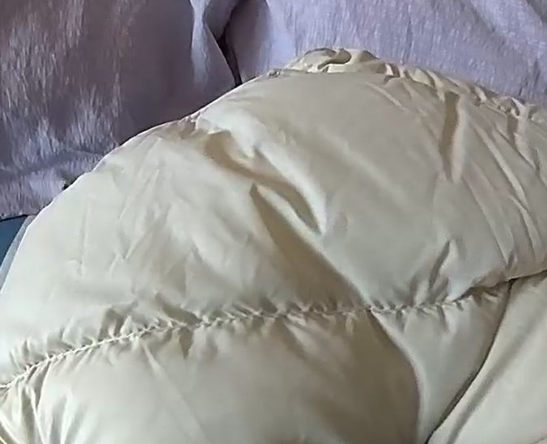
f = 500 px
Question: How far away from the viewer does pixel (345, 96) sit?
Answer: About 11.7cm from the camera.

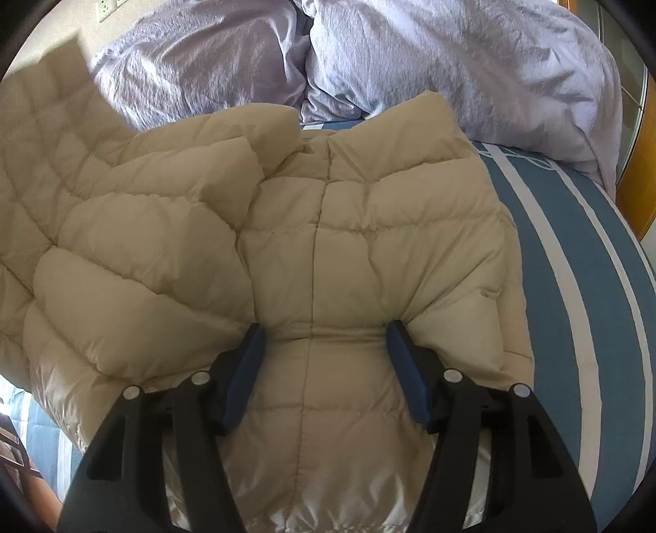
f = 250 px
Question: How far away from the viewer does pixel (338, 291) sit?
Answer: About 11.3cm from the camera.

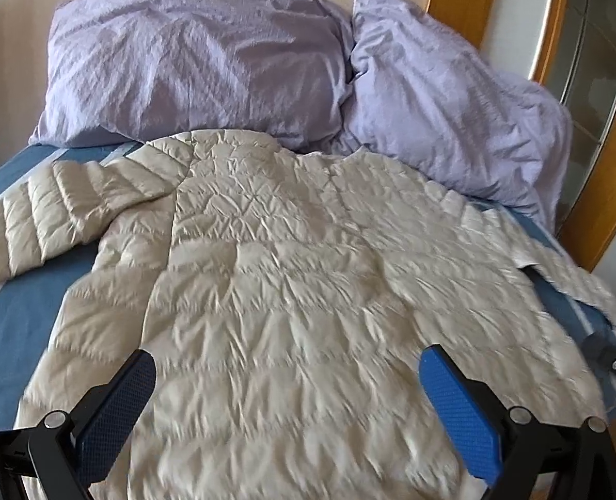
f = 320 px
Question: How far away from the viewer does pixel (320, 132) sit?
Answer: About 55.1cm from the camera.

